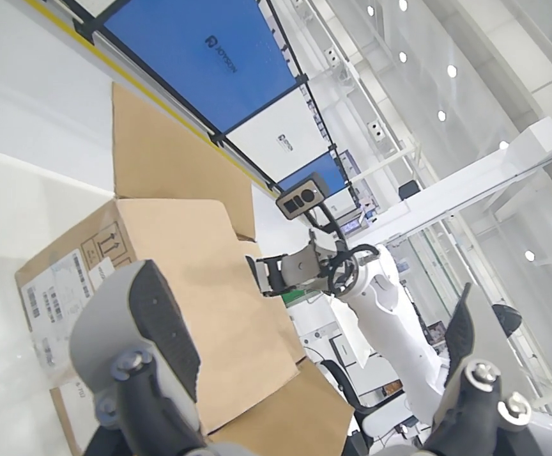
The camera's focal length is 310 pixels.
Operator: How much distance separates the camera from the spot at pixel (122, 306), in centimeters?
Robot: Around 8.4 cm.
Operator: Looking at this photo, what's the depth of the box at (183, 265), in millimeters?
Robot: Around 338 mm.
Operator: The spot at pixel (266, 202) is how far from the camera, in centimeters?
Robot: Around 415.9 cm.
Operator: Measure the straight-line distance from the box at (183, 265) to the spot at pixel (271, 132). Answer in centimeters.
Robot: Around 336.9 cm.
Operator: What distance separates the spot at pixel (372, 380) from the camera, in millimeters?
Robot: Around 3086 mm.
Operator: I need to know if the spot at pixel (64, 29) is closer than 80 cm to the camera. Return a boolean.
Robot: False
